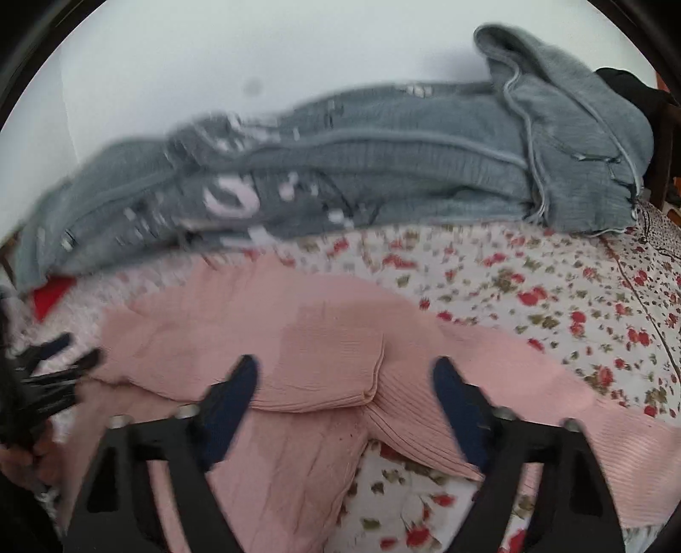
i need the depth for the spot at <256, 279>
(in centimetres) 31 centimeters
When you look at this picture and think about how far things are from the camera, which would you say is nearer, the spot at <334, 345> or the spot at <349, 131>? the spot at <334, 345>
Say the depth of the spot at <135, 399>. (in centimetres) 19 centimeters
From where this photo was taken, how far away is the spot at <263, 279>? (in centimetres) 31 centimeters
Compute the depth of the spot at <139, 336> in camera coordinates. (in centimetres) 28 centimeters
